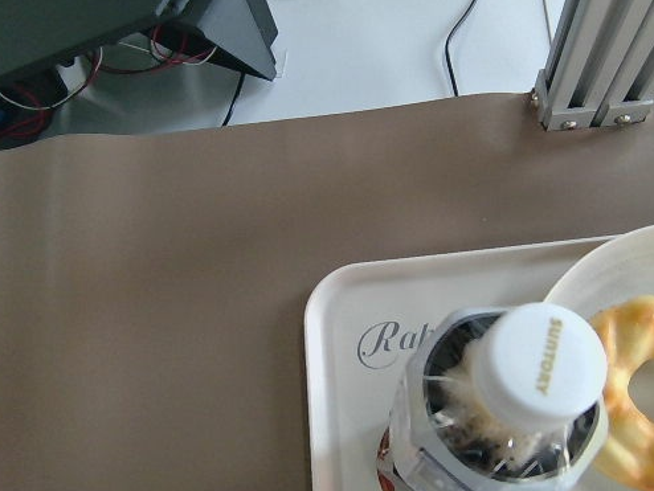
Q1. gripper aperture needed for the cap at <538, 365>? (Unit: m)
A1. about 0.038 meters

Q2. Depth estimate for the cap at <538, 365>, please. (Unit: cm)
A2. about 17.5 centimeters

